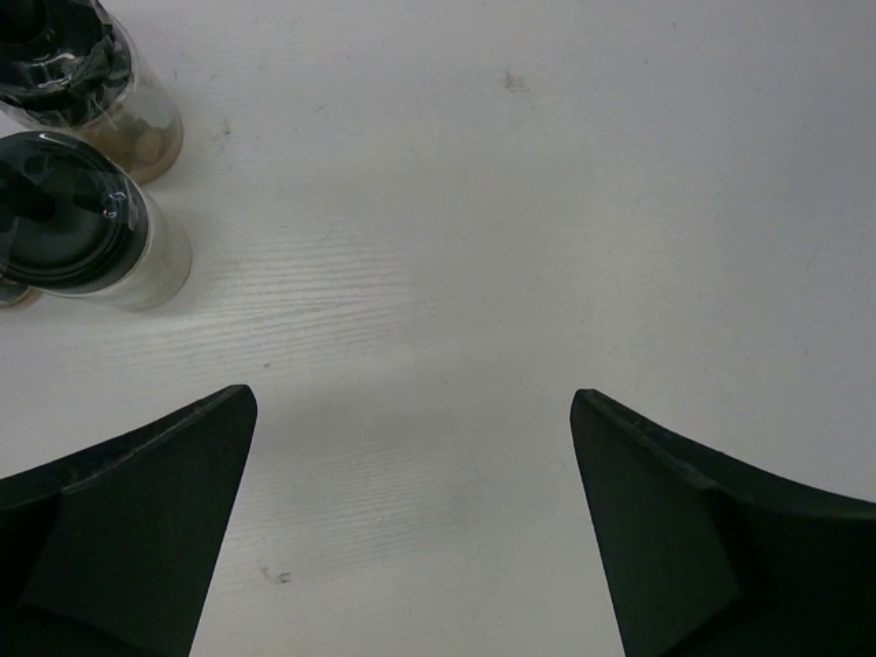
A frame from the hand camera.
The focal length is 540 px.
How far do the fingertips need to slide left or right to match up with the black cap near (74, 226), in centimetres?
13.4 cm left
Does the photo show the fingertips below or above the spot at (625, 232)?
below
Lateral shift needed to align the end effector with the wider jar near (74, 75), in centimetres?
13.7 cm left
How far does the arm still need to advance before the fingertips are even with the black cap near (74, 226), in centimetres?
8.2 cm
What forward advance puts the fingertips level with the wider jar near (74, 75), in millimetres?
130 mm
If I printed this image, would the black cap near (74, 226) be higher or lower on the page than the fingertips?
higher
